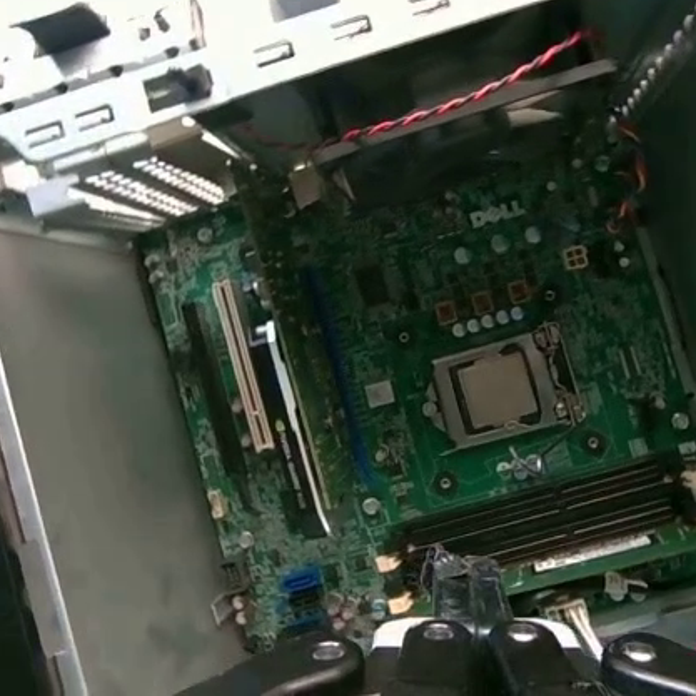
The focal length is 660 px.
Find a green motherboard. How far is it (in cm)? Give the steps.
Location: (441, 371)
Opposite edges: (189, 428), (665, 324)
Apparent span = √((665 - 189)² + (428 - 324)²) = 487 px
Real span ≈ 24.5 cm
Distance = focal length × real span / apparent span = 660 × 24.5 / 487 = 33.2 cm
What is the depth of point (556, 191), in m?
0.33
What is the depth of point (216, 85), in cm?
18.0
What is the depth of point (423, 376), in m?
0.33
